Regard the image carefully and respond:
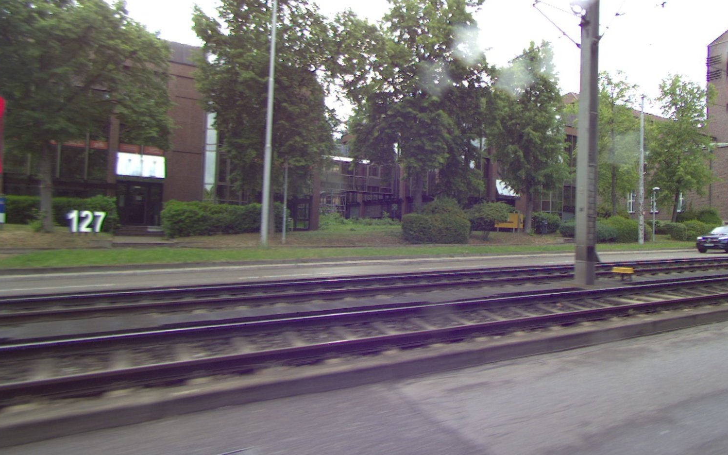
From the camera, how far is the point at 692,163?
40.7 metres

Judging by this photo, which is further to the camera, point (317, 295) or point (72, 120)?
point (72, 120)

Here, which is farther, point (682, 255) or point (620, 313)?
point (682, 255)

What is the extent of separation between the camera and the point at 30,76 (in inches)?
745

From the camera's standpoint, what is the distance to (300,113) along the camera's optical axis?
75.9ft

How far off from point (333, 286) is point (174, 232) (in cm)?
1638

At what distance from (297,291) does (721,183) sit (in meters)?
54.6

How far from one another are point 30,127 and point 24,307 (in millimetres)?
14976

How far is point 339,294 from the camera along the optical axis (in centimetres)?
909

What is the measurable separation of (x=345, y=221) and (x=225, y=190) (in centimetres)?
816

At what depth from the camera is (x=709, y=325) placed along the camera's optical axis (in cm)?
640

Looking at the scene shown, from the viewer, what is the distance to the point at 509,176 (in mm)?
30778

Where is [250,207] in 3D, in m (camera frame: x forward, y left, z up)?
(25.87, 5.94, 1.06)

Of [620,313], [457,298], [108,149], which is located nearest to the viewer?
[620,313]

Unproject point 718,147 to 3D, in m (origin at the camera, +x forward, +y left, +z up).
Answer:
(47.47, -37.41, 8.11)

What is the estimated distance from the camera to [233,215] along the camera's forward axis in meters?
25.3

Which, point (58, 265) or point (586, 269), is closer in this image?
point (586, 269)

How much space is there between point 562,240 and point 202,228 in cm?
2004

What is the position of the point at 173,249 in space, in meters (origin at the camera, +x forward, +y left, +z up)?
(17.88, 6.84, -0.77)

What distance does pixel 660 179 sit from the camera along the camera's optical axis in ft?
134

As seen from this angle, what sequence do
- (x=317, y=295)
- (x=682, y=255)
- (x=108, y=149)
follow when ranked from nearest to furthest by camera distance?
(x=317, y=295) → (x=682, y=255) → (x=108, y=149)

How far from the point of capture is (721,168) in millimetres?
46682

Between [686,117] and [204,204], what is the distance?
4111 cm
